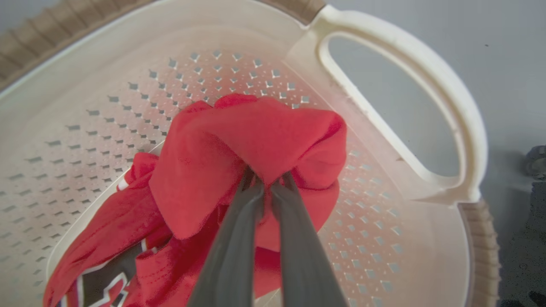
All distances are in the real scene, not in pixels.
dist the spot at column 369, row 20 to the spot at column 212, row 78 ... 108 mm.
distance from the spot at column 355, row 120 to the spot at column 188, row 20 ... 115 mm.
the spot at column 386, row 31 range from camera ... 94 mm.
